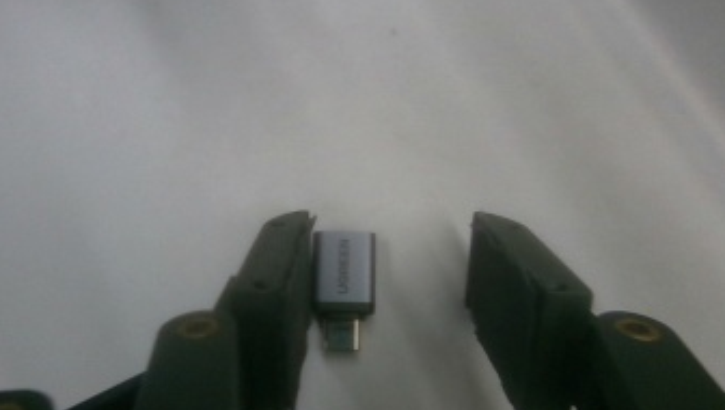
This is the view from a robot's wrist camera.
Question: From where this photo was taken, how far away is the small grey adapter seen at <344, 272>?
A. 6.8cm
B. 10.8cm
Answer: B.

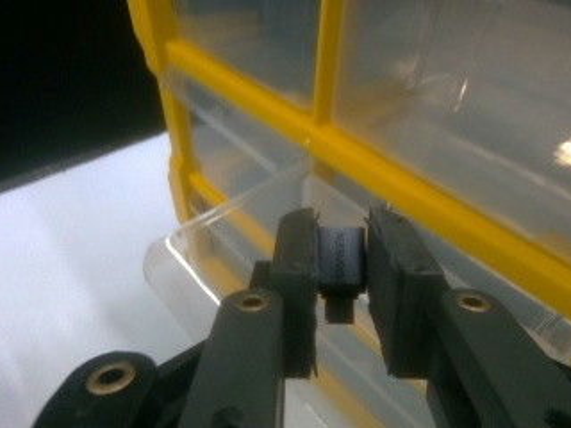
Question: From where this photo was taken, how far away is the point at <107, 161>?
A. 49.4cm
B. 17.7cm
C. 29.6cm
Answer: A.

